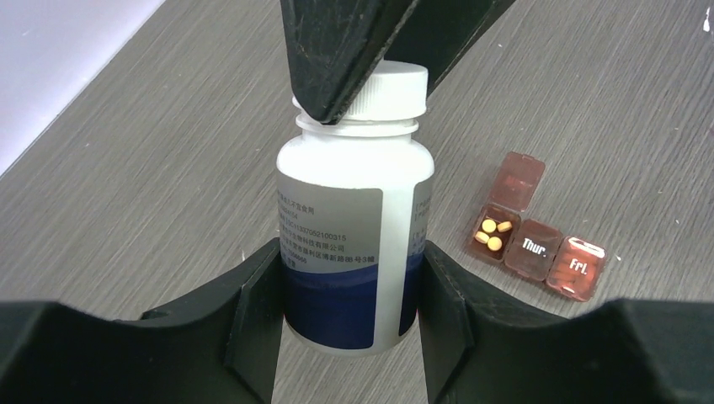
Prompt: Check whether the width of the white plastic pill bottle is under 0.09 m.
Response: Yes.

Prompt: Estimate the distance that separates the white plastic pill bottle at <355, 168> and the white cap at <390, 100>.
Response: Somewhere around 0.019 m.

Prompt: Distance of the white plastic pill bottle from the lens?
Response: That's 0.092 m.

